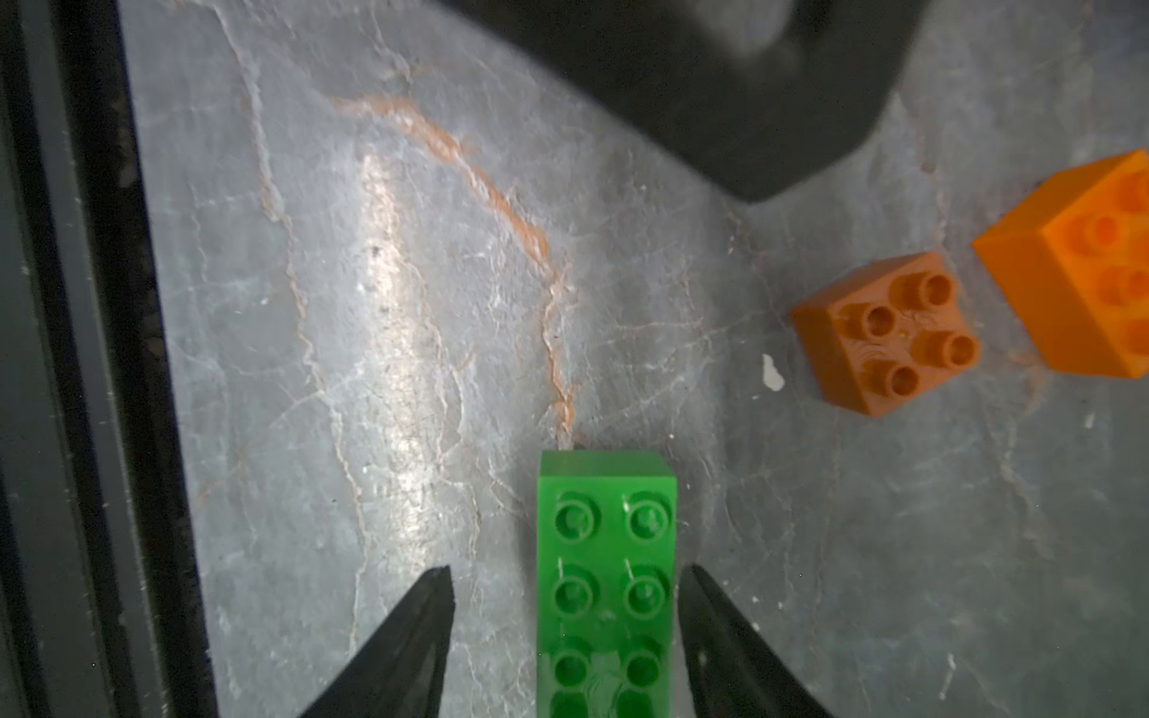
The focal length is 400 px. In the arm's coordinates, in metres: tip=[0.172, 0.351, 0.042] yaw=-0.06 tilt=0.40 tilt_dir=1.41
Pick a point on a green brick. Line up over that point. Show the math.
Green brick: pixel (605, 529)
Where the gripper would land: (565, 587)
Offset right in the picture ≈ 0.008 m
Offset up in the picture ≈ 0.016 m
Picture right, in the arm's axes = (cos(yaw), sin(yaw)) = (cos(-0.06), sin(-0.06)) = (0.998, -0.060)
Picture up, in the arm's axes = (-sin(yaw), cos(yaw)) = (0.060, 0.998)
Move = offset right × picture right + offset up × picture up = 0.008 × (0.998, -0.060) + 0.016 × (0.060, 0.998) = (0.009, 0.015) m
Goal = tip + move = (0.172, 0.351) + (0.009, 0.015) = (0.181, 0.366) m
Length of the move = √(0.009² + 0.015²) = 0.017 m
Already lined up (within 0.02 m)? 0.017 < 0.02, so yes
